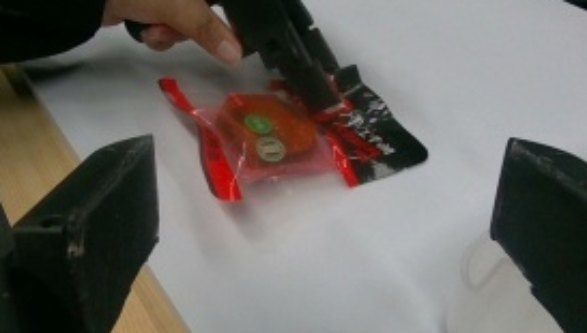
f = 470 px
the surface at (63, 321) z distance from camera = 2.6 inches
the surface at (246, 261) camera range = 10.1 inches
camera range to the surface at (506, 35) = 17.4 inches
